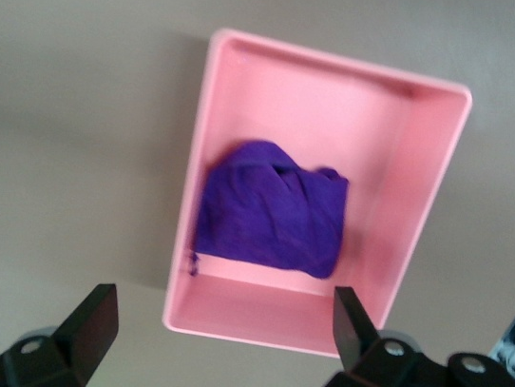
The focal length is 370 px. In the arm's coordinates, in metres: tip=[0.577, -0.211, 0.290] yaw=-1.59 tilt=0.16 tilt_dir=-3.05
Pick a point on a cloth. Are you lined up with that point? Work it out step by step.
Cloth: at (272, 213)
Where the gripper would land: (238, 144)
Error right in the picture ~ 0.040 m
Error up in the picture ~ -0.078 m
Picture right, in the arm's axes = (cos(yaw), sin(yaw)) = (cos(-1.59), sin(-1.59)) = (-0.019, -1.000)
Picture up, in the arm's axes = (-sin(yaw), cos(yaw)) = (1.000, -0.019)
Move = error right * picture right + error up * picture up = 0.040 * (-0.019, -1.000) + (-0.078) * (1.000, -0.019) = (-0.079, -0.039) m
New position = tip + move = (0.577, -0.211) + (-0.079, -0.039) = (0.498, -0.250) m
Distance to move = sqrt((-0.079)**2 + (-0.039)**2) = 0.088 m
Lined up (within 0.02 m)? 0.088 >= 0.02, so no
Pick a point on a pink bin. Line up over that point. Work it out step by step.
Pink bin: at (386, 125)
Where the gripper would land: (238, 144)
Error right in the picture ~ 0.178 m
Error up in the picture ~ 0.020 m
Picture right, in the arm's axes = (cos(yaw), sin(yaw)) = (cos(-1.59), sin(-1.59)) = (-0.019, -1.000)
Picture up, in the arm's axes = (-sin(yaw), cos(yaw)) = (1.000, -0.019)
Move = error right * picture right + error up * picture up = 0.178 * (-0.019, -1.000) + 0.020 * (1.000, -0.019) = (0.017, -0.178) m
New position = tip + move = (0.577, -0.211) + (0.017, -0.178) = (0.594, -0.389) m
Distance to move = sqrt(0.017**2 + (-0.178)**2) = 0.179 m
Lined up to begin with (within 0.02 m)? 0.179 >= 0.02, so no
